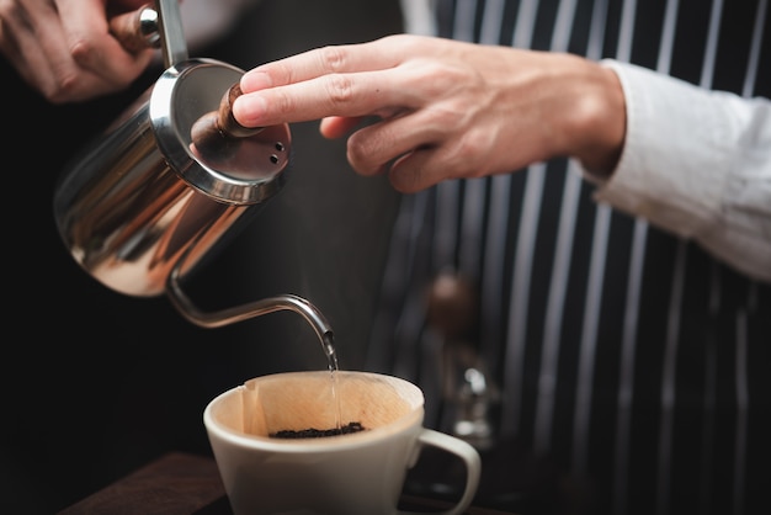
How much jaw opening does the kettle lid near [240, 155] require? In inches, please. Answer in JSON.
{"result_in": 3.1}
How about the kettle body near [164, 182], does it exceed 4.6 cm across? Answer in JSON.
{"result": true}
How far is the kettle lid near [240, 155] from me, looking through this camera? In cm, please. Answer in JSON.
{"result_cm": 52.3}
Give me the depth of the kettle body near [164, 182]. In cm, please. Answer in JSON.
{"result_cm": 53.0}
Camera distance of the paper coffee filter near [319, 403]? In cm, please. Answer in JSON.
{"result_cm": 51.4}
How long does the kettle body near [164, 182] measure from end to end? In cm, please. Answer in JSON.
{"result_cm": 12.9}
